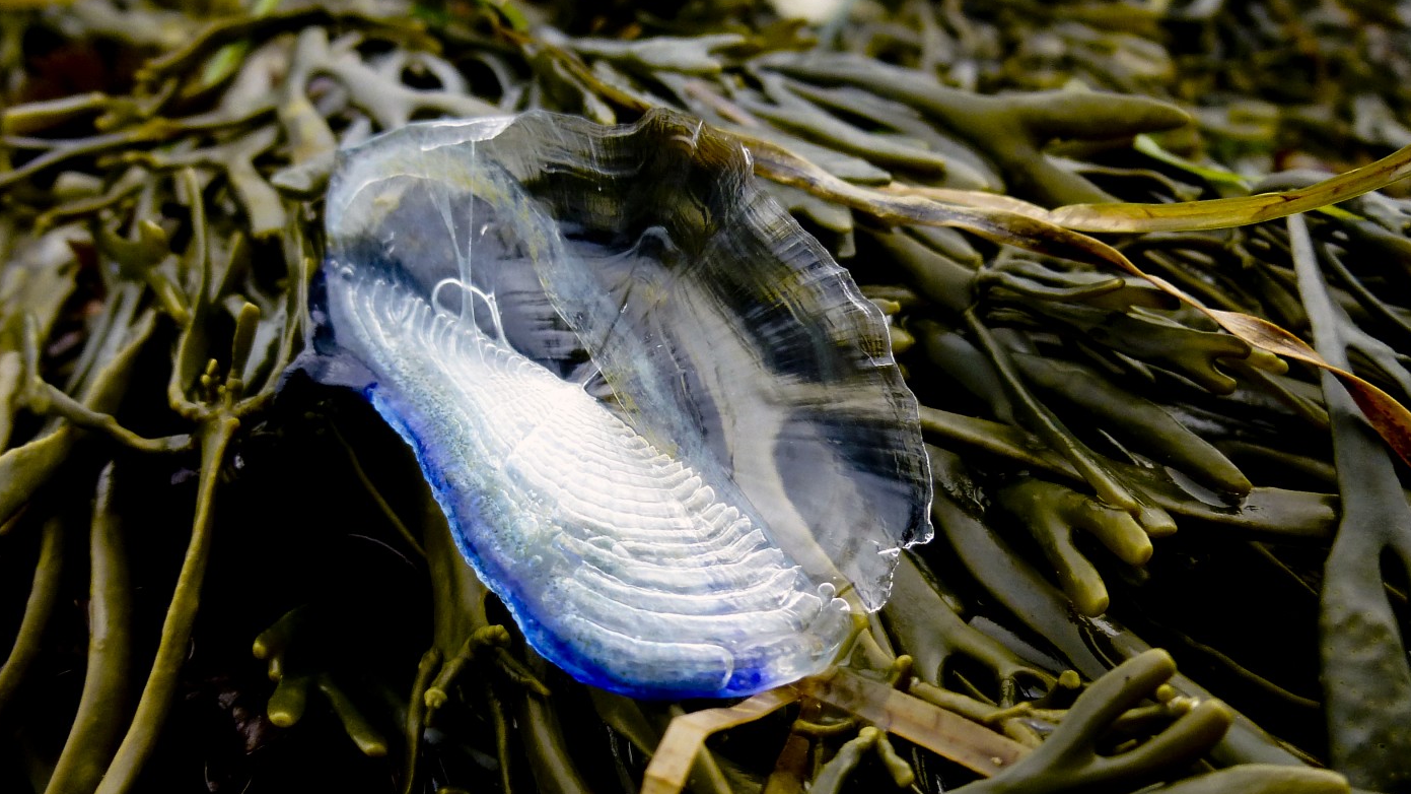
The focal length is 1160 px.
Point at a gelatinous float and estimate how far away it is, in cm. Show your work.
Position in the image: (624, 394)
Edges: (372, 142), (852, 627)
Span in the image = √((852 - 372)² + (627 - 142)²) = 682 px
Real span ≈ 5.3 cm
Distance from the camera = focal length · real span / span in the image = 1160 · 5.3 / 682 = 9.0 cm
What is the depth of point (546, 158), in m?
0.098
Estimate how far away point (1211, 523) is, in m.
0.087
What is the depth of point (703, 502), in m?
0.088
